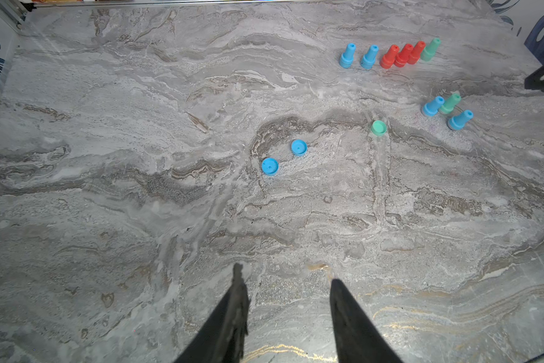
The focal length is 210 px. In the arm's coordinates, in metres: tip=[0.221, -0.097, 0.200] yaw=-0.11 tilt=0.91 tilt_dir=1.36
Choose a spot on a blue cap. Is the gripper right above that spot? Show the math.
Blue cap: at (269, 163)
Spot straight below the gripper: (270, 282)
Offset right in the image ≈ -0.007 m
Offset up in the image ≈ 0.156 m
Image right, in the arm's axes = (cos(yaw), sin(yaw)) = (cos(-0.11), sin(-0.11)) = (0.994, -0.110)
Image up, in the arm's axes = (-sin(yaw), cos(yaw)) = (0.110, 0.994)
Move = offset right × image right + offset up × image up = -0.007 × (0.994, -0.110) + 0.156 × (0.110, 0.994) = (0.010, 0.156) m
Target = tip + move = (0.221, -0.097) + (0.010, 0.156) = (0.231, 0.059) m
Length of the move = √(0.010² + 0.156²) = 0.156 m
Lined up (within 0.02 m)? 0.156 ≥ 0.02, so no
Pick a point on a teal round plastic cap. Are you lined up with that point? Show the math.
Teal round plastic cap: at (378, 126)
Spot straight below the gripper: (270, 282)
Offset right in the image ≈ 0.187 m
Offset up in the image ≈ 0.236 m
Image right, in the arm's axes = (cos(yaw), sin(yaw)) = (cos(-0.11), sin(-0.11)) = (0.994, -0.110)
Image up, in the arm's axes = (-sin(yaw), cos(yaw)) = (0.110, 0.994)
Move = offset right × image right + offset up × image up = 0.187 × (0.994, -0.110) + 0.236 × (0.110, 0.994) = (0.212, 0.214) m
Target = tip + move = (0.221, -0.097) + (0.212, 0.214) = (0.433, 0.117) m
Length of the move = √(0.212² + 0.214²) = 0.301 m
Lined up (within 0.02 m)? 0.301 ≥ 0.02, so no
